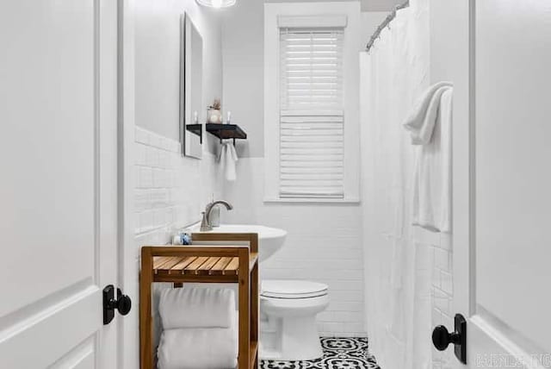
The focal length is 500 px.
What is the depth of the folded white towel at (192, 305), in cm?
184.4
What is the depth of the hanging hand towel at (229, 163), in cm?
356.1
